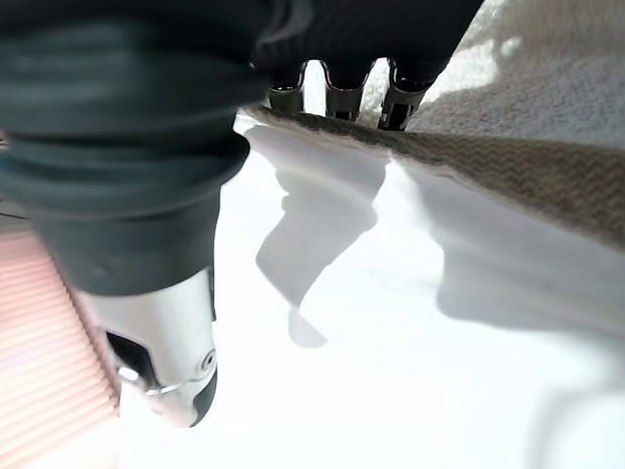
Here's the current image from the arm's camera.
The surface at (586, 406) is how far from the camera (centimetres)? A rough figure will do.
It's roughly 14 cm from the lens.
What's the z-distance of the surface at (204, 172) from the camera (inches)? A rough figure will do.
Around 2 in.
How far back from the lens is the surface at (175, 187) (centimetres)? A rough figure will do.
Its depth is about 5 cm.
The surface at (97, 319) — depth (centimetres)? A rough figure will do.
It's 6 cm away.
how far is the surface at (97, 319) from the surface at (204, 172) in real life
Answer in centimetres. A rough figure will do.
Straight line: 4 cm.
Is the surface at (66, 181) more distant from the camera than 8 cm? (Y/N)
N
